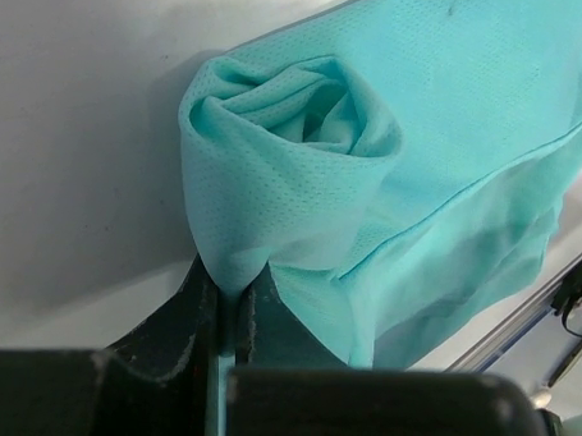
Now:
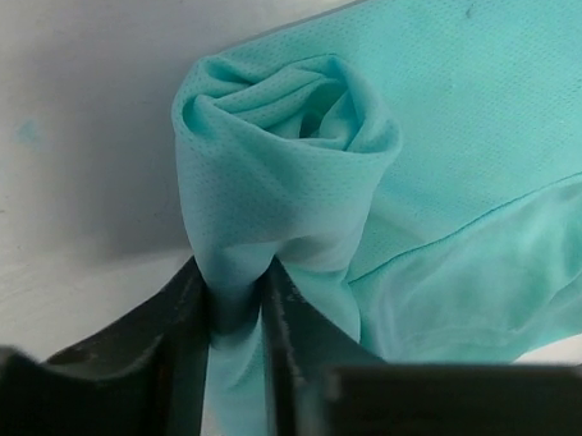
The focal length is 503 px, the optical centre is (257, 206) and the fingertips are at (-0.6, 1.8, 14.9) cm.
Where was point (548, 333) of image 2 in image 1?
[489, 296]
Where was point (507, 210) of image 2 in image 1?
[471, 190]
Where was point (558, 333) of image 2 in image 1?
[497, 295]
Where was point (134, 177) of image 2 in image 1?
[82, 188]
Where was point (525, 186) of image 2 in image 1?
[486, 167]
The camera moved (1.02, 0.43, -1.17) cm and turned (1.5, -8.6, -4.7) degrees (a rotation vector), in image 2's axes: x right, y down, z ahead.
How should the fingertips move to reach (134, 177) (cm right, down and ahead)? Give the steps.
In image 1: (82, 188)
Lens distortion: small
Without the rotation = (82, 188) rotated by (-1.5, 8.6, 4.7) degrees = (164, 191)
Disparity in x = 164 − 134 = 30 px
Pixels from centre = 164 − 257 = -93 px
Depth = (focal length × move right − pixels from centre × move ahead) ÷ disparity = (503 × 1.02 − (-93) × (-1.17)) ÷ 30 = (513.06 − 108.81) ÷ 30 = 404.25 ÷ 30 = 13.5 cm
Right of the camera = (x − centre x) × depth ÷ focal length = (134 − 257) × 13.5 ÷ 503 = -3.3 cm
Down from the camera = (y − centre y) × depth ÷ focal length = (177 − 206) × 13.5 ÷ 503 = -0.8 cm
From the fingertips = (right, down, depth) − fingertips = (-3.3, -0.8, 13.5) − (-0.6, 1.8, 14.9) = (-2.7, -2.6, -1.4) cm
Between the fingers? no
